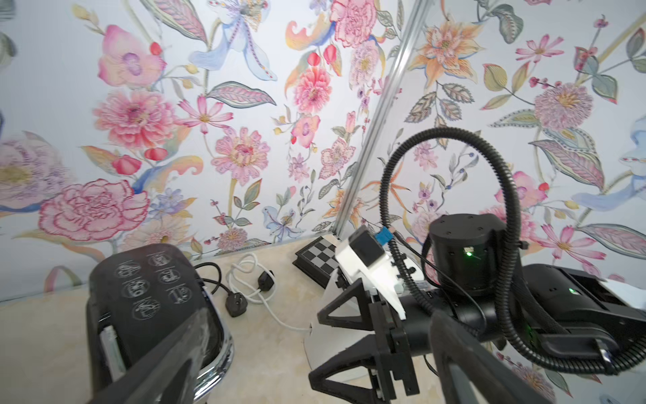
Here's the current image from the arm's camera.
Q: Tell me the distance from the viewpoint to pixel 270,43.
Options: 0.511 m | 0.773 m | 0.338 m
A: 0.511 m
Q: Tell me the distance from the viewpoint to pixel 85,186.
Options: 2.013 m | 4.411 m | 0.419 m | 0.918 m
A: 0.419 m
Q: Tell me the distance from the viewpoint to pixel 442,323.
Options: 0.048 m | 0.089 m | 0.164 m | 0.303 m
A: 0.089 m
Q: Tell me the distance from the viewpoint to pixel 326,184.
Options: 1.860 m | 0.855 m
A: 0.855 m
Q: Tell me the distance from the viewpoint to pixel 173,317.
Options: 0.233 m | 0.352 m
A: 0.233 m
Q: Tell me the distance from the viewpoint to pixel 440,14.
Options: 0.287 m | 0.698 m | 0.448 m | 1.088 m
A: 0.698 m
